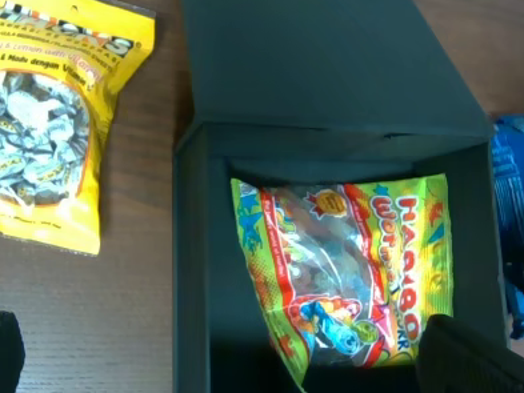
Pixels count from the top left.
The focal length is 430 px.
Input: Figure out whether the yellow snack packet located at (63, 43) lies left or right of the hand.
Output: Left.
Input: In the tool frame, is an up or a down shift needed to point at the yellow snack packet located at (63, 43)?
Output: Up.
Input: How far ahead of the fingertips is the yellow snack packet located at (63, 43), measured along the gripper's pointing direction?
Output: 20.0 cm.
